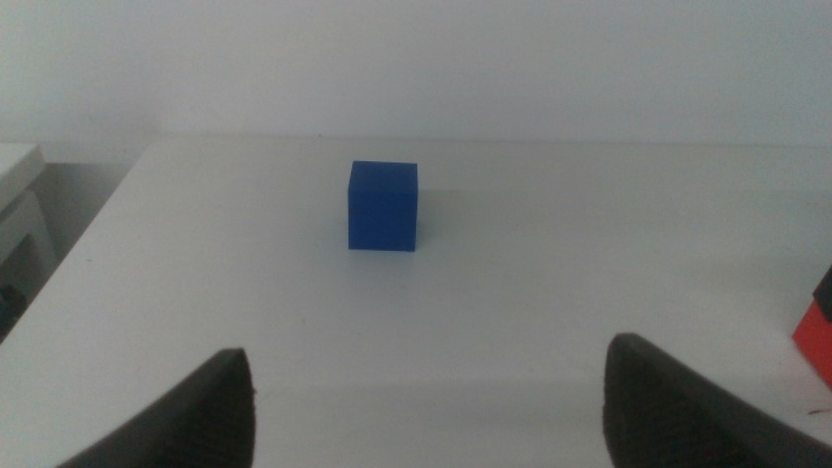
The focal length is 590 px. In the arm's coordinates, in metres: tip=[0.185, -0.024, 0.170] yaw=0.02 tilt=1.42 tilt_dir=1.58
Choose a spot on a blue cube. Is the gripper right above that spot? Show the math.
Blue cube: at (384, 206)
Going straight down, the gripper lands: below the image
Offset right in the image ≈ -0.017 m
Offset up in the image ≈ 0.282 m
Image right, in the arm's axes = (cos(yaw), sin(yaw)) = (cos(0.02), sin(0.02)) = (1.000, 0.020)
Image up, in the arm's axes = (-sin(yaw), cos(yaw)) = (-0.020, 1.000)
Move = offset right × image right + offset up × image up = -0.017 × (1.000, 0.020) + 0.282 × (-0.020, 1.000) = (-0.023, 0.282) m
New position = tip + move = (0.185, -0.024) + (-0.023, 0.282) = (0.162, 0.258) m
Distance to move = √((-0.023)² + 0.282²) = 0.283 m
Lined up (within 0.02 m)? 0.283 ≥ 0.02, so no
